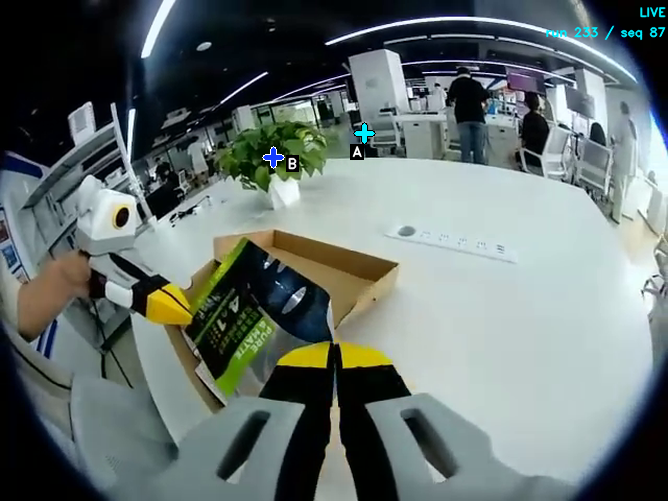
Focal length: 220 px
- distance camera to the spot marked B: 2 feet.
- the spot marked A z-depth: 11 feet.
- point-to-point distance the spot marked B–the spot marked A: 11 feet.
